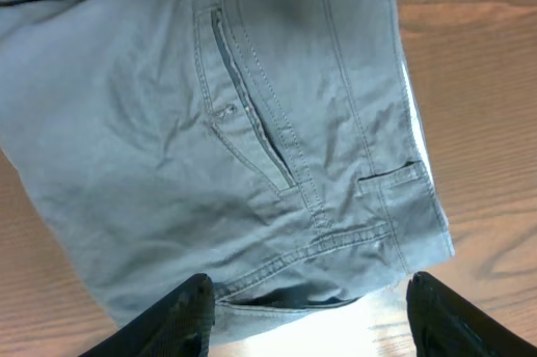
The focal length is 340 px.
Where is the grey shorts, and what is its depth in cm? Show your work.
Position in the image: (197, 107)
Endpoints: (15, 166), (426, 158)
Size in pixels = √((426 - 15)² + (166 - 158)²) = 411 px
Real size ≈ 29.4 cm
Distance = focal length · real size / size in pixels = 340 · 29.4 / 411 = 24.3 cm
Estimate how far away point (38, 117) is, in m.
0.225
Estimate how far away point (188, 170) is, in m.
0.252
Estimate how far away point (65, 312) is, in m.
0.281
